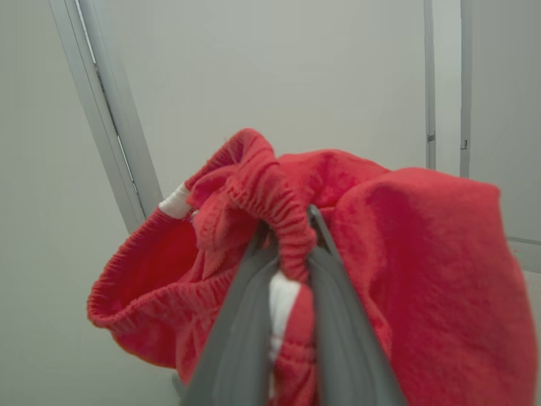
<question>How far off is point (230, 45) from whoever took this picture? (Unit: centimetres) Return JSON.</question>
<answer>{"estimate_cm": 51.2}</answer>
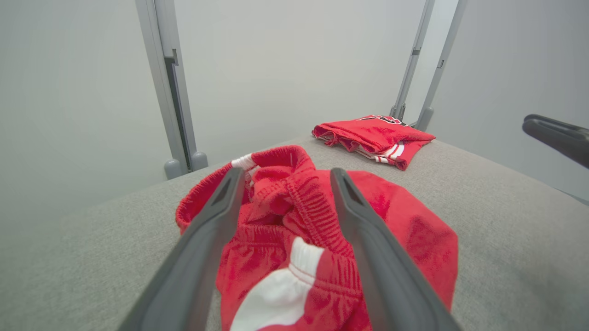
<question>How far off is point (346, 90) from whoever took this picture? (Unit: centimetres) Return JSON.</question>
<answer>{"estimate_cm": 87.9}</answer>
